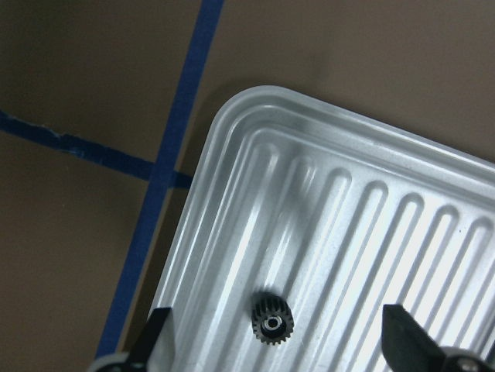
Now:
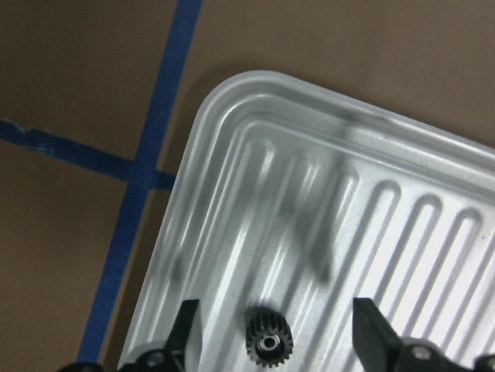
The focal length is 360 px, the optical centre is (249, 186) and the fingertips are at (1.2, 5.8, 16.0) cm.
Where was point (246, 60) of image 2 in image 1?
[253, 76]
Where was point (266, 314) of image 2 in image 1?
[270, 299]
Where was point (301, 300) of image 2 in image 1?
[300, 286]
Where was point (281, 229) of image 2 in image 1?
[284, 223]
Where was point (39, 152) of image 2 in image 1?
[71, 154]
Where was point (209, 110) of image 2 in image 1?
[223, 119]
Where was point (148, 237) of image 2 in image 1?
[166, 230]
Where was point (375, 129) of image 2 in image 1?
[366, 136]
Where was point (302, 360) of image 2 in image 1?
[301, 340]
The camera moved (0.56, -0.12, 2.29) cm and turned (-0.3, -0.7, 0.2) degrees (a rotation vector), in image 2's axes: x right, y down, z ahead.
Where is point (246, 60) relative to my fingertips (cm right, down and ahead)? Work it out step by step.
Match in image 1: (253, 76)
Lens distortion: small, but there's too little parallax to triangulate reliably
Depth ≈ 15.3 cm
Right of the camera = (x − centre x) × depth ÷ focal length = (246 − 249) × 15.3 ÷ 360 = -0.1 cm
Down from the camera = (y − centre y) × depth ÷ focal length = (60 − 186) × 15.3 ÷ 360 = -5.4 cm
From the fingertips = (right, down, depth) − fingertips = (-0.1, -5.4, 15.3) − (1.2, 5.8, 16.0) = (-1.3, -11.2, -0.7) cm
Would closing now pinch that exact spot? no
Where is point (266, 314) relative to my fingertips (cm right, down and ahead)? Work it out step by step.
Match in image 1: (270, 299)
Lens distortion: small
Without the rotation = (270, 299) rotated by (0.3, 0.7, -0.2) degrees = (275, 297)
Disparity in y = 297 − 314 = -17 px
Pixels from centre = 297 − 186 = 111 px
Depth = (focal length × move down − pixels from centre × move ahead) ÷ disparity = (360 × (-0.12) − 111 × 2.29) ÷ (-17) = (-43.2 − 254.19) ÷ (-17) = -297.39 ÷ (-17) = 17.5 cm
Right of the camera = (x − centre x) × depth ÷ focal length = (266 − 249) × 17.5 ÷ 360 = 0.8 cm
Down from the camera = (y − centre y) × depth ÷ focal length = (314 − 186) × 17.5 ÷ 360 = 6.2 cm
From the fingertips = (right, down, depth) − fingertips = (0.8, 6.2, 17.5) − (1.2, 5.8, 16.0) = (-0.4, 0.4, 1.5) cm
Would closing now pinch that exact spot? maybe
